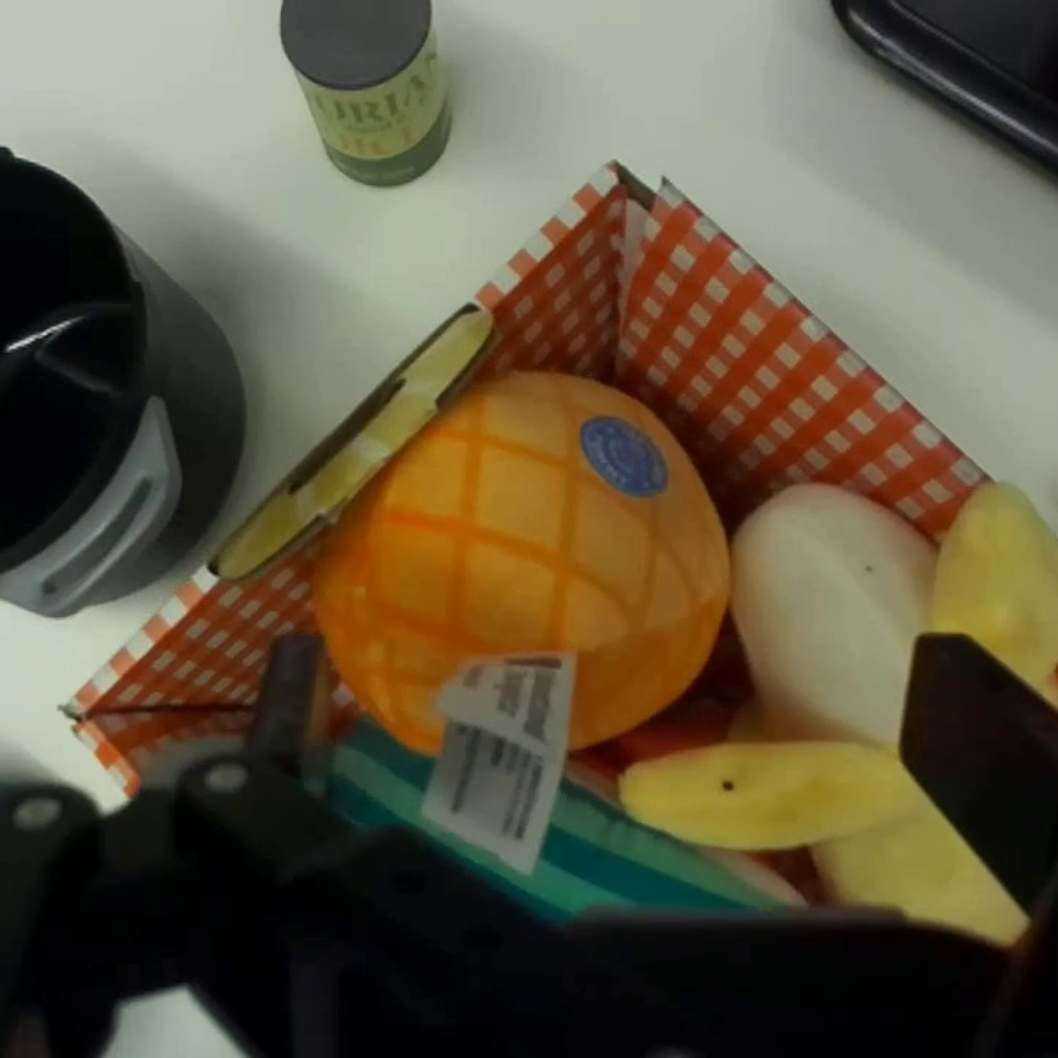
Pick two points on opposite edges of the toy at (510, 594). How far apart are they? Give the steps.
Real span ≈ 8.5 cm
Endpoints: (371, 712), (683, 450)
Span in the image = √((683 - 371)² + (712 - 450)²) = 407 px
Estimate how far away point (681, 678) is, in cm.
22.1
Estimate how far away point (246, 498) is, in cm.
34.1
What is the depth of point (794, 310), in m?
0.228
